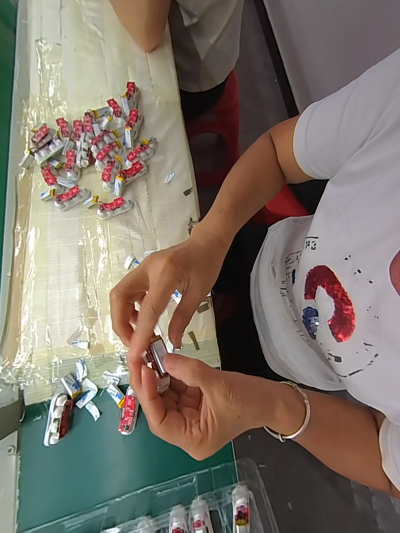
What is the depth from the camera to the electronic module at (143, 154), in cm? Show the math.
Edges: (126, 167), (156, 139)
True span across the line of sight ≈ 7.6 cm
Apparent span = √((156 - 126)² + (167 - 139)²) = 41 px
Focal length ≈ 210 px
Depth = focal length · true span / apparent span = 210 · 7.6 / 41 = 38.9 cm
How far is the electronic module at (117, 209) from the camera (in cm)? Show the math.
Edges: (97, 214), (132, 201)
True span across the line of sight ≈ 6.6 cm
Apparent span = √((132 - 97)² + (214 - 201)²) = 37 px
Depth = focal length · true span / apparent span = 210 · 6.6 / 37 = 37.5 cm
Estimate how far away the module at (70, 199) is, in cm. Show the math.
Edges: (55, 207), (88, 189)
True span across the line of sight ≈ 6.6 cm
Apparent span = √((88 - 55)² + (207 - 189)²) = 38 px
Depth = focal length · true span / apparent span = 210 · 6.6 / 38 = 36.5 cm
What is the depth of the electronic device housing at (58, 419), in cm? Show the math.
Edges: (63, 393), (54, 444)
True span across the line of sight ≈ 7.4 cm
Apparent span = √((63 - 54)² + (444 - 393)²) = 52 px
Depth = focal length · true span / apparent span = 210 · 7.4 / 52 = 29.9 cm
